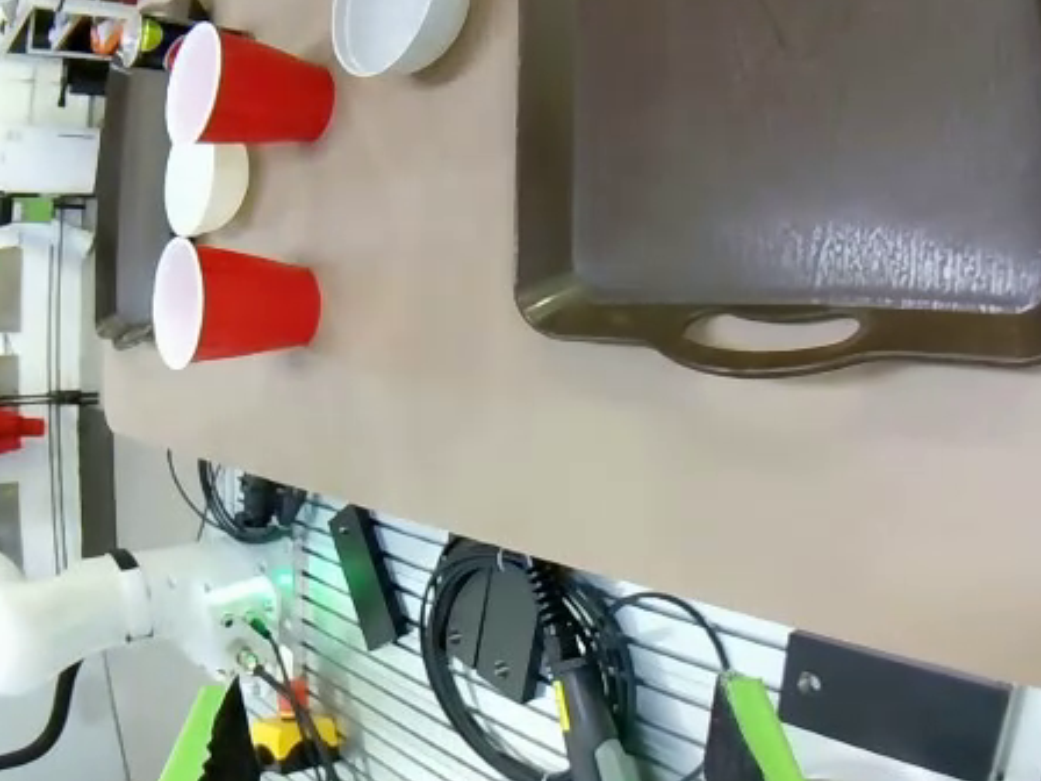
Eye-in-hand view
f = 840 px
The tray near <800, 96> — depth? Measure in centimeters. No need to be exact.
33 centimeters
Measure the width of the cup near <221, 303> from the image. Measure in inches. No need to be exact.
3 inches
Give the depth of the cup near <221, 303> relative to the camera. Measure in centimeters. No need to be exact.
57 centimeters
